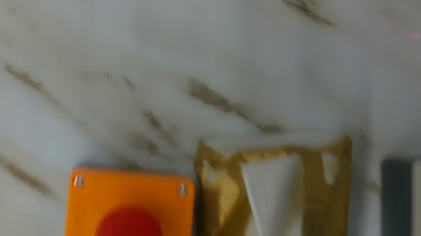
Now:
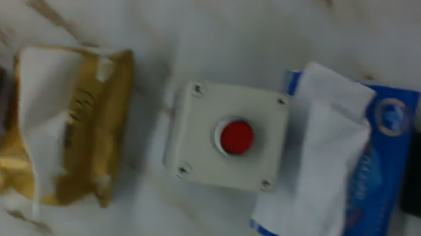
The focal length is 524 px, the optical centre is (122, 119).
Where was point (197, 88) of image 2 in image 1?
out of view
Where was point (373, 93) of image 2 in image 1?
out of view
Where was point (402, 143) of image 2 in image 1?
out of view
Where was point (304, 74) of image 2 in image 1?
out of view
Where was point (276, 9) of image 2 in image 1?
out of view
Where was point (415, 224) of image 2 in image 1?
out of view
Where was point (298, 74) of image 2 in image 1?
out of view
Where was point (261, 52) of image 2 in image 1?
out of view
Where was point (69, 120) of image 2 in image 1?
out of view
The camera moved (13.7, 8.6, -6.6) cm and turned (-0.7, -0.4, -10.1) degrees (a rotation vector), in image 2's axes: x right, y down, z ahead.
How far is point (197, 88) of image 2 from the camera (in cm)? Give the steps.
Same point in image 1: out of view, so can't triangulate
Depth by eye: about 37.3 cm
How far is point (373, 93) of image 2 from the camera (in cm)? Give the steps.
Same point in image 1: out of view, so can't triangulate
Depth by eye: about 39.7 cm
